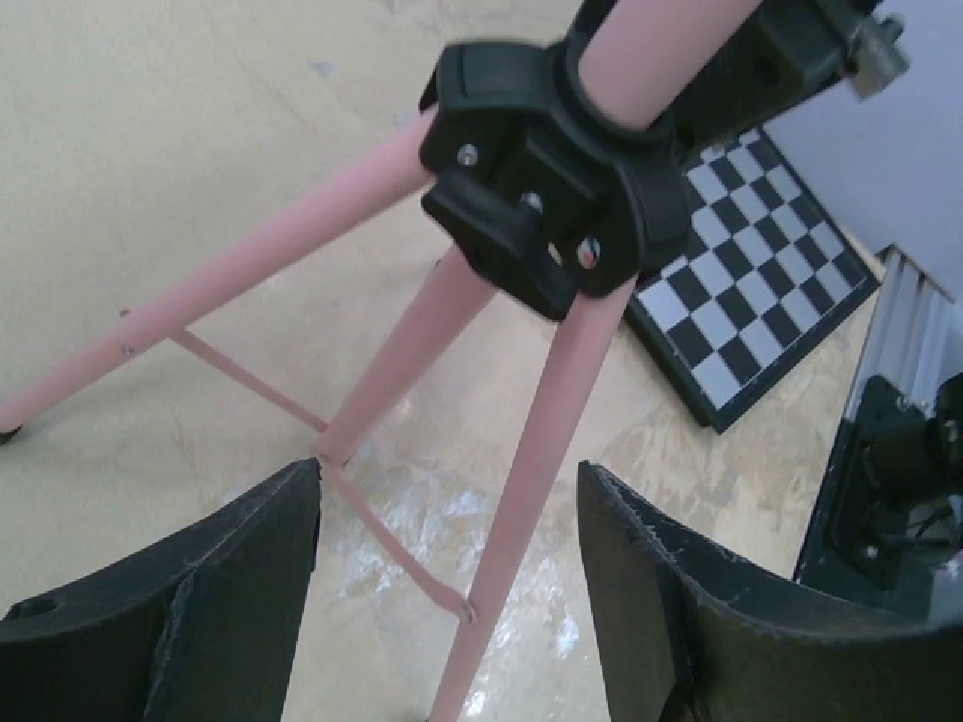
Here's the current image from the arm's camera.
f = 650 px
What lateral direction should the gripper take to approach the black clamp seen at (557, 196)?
Right.
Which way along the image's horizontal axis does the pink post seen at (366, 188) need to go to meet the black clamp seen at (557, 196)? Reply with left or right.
Right.
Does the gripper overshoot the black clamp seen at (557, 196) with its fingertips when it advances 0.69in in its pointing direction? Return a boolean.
False
